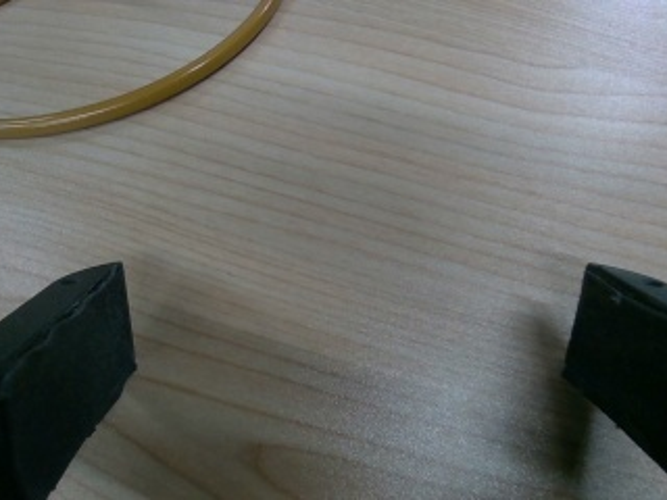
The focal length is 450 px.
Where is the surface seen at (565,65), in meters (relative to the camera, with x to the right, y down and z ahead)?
(0.056, -0.045, 0.112)

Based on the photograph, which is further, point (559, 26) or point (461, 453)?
point (559, 26)

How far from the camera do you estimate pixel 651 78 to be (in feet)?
0.362

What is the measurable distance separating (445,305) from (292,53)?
71 millimetres

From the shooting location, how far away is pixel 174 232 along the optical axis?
0.087m

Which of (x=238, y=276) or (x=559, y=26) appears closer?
(x=238, y=276)

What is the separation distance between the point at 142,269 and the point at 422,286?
53 millimetres

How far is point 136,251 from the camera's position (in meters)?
0.086

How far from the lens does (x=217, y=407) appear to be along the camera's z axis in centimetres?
7.4

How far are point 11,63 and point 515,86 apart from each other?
0.117 meters

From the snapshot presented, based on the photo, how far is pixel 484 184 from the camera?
9.6 cm

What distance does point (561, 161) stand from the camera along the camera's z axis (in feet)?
0.324

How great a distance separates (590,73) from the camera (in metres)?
0.111

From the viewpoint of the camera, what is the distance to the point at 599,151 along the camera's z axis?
10.0cm

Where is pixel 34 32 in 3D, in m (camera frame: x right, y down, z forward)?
(-0.073, -0.053, 0.105)

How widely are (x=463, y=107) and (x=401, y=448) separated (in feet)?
0.245

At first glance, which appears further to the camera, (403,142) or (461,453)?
(403,142)
